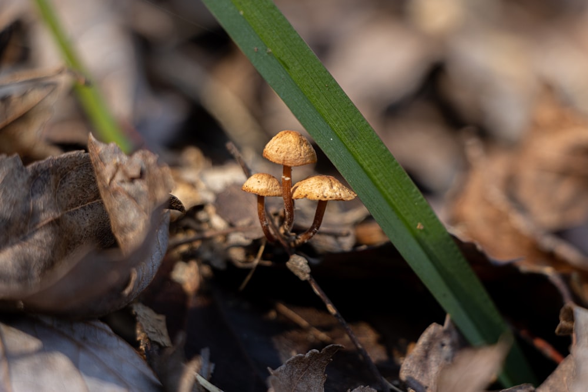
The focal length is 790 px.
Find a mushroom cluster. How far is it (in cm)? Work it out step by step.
Position in the image: (306, 188)
Edge pixels: (290, 130), (297, 245)
Size in pixels = sqrt((297 - 290)^2 + (245 - 130)^2) = 115 px
True size ≈ 1.9 cm
Depth = focal length * true size / size in pixels = 790 * 1.9 / 115 = 13.1 cm
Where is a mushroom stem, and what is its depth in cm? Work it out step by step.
Position in the image: (287, 198)
Edge pixels: (286, 165), (288, 233)
Size in pixels = sqrt((288 - 286)^2 + (233 - 165)^2) = 68 px
True size ≈ 1.1 cm
Depth = focal length * true size / size in pixels = 790 * 1.1 / 68 = 12.8 cm
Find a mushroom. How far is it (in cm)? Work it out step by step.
Position in the image: (288, 158)
Edge pixels: (287, 233), (289, 130)
Size in pixels = sqrt((289 - 287)^2 + (233 - 130)^2) = 103 px
True size ≈ 1.6 cm
Depth = focal length * true size / size in pixels = 790 * 1.6 / 103 = 12.3 cm
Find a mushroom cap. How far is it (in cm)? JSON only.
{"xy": [321, 189], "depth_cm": 12.5}
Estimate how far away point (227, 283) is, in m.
0.148
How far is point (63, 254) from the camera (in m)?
0.119
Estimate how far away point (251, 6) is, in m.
0.129
